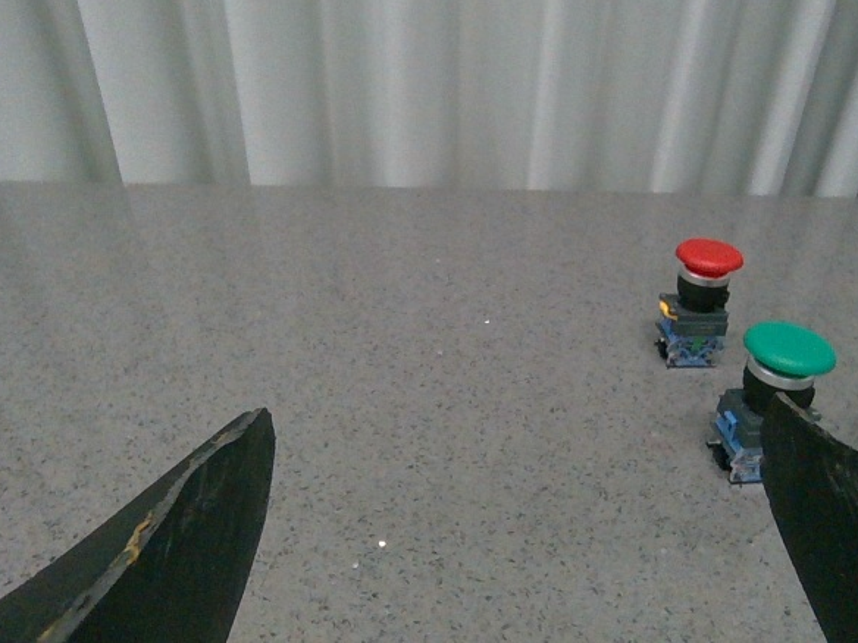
In order to align with the green-capped button near <792, 350>, should the arm translate left or right?
A) right B) left
=> A
hmm, the red-capped button near <707, 257>... left of my hand or right?
A) right B) left
=> A
How far forward, along the gripper's axis, is the green-capped button near <792, 350> from the tips of the jaws?
A) 28.1 cm B) 13.7 cm
=> B
